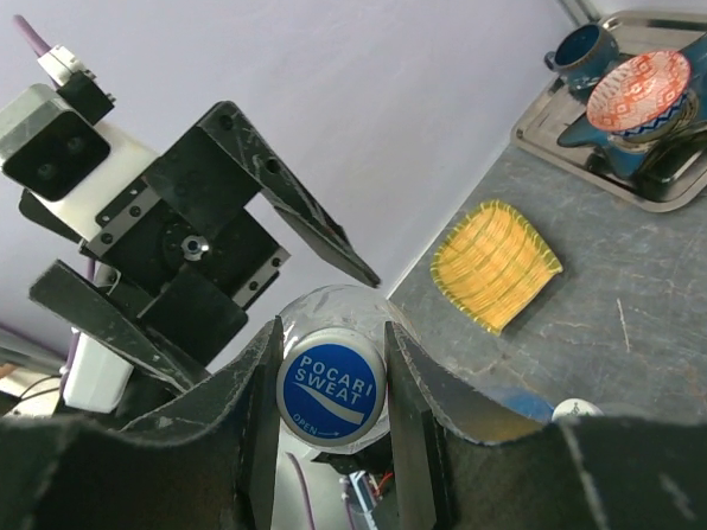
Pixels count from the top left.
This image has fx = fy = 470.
Input: Tell me if the surface at <24, 283> is beyond 30 cm from the camera.
a. Yes
b. No
Output: a
Input: Could you estimate how far the surface at <533, 282> is from the camera?
a. 63.0 cm
b. 120.5 cm
c. 17.2 cm
d. 33.0 cm
Output: a
Input: Estimate the camera's range to the surface at <225, 528>.
a. 6.9 cm
b. 12.1 cm
Output: a
Input: Straight-line distance, the surface at <379, 16> to the surface at <225, 528>?
a. 17.4 cm
b. 78.4 cm
c. 36.9 cm
d. 8.2 cm
Output: b
Input: Can you tell how far the surface at <388, 199> is from the camera?
a. 87.2 cm
b. 305.6 cm
c. 163.3 cm
Output: a
Input: What's the as-the-crow-flies distance from the surface at <205, 444> to the surface at <388, 199>?
a. 274.2 cm
b. 123.6 cm
c. 83.0 cm
d. 184.1 cm
Output: c
